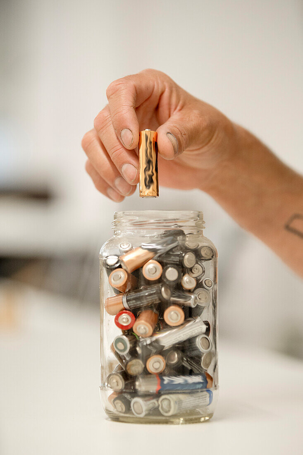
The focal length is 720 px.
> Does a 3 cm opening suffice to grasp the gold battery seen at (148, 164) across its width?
yes
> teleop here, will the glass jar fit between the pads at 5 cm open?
no
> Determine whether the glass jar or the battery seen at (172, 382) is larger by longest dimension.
In actual size, the bigger of the battery seen at (172, 382) and the glass jar is the glass jar.
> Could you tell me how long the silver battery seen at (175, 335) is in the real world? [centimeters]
The span of the silver battery seen at (175, 335) along its longest direction is 4.6 cm.
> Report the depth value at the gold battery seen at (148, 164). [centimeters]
The picture puts the gold battery seen at (148, 164) at a depth of 52.5 cm.
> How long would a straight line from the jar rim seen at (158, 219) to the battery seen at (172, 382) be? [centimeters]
The distance of the jar rim seen at (158, 219) from the battery seen at (172, 382) is about 11.9 cm.
